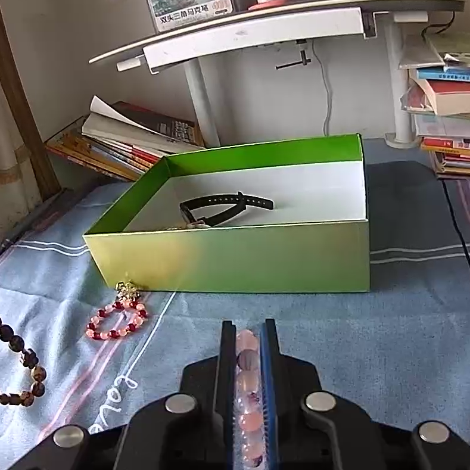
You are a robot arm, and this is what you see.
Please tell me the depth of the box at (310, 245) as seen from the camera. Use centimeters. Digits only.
28.9
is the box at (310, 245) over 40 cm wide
No.
